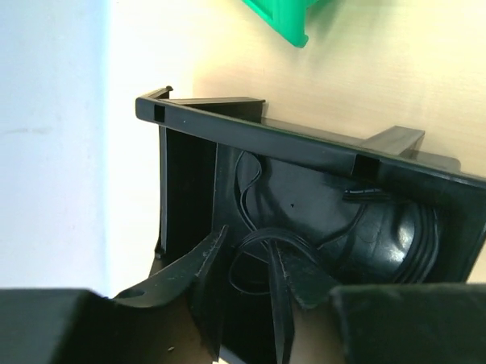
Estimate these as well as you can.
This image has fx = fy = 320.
Question: Does a 5 in forward stroke of the gripper leave the fingertips short of the green plastic bin @ [285, 15]? Yes or no?
Answer: no

Question: To reach the black plastic bin @ [316, 168], which vertical direction in the picture must the green plastic bin @ [285, 15] travel?
Answer: down

Question: Is my hand over to the right of the green plastic bin @ [285, 15]? Yes or no?
Answer: no

Question: Left or right in the image: which way should the black plastic bin @ [316, 168] be moved to line up with the gripper?
Answer: left

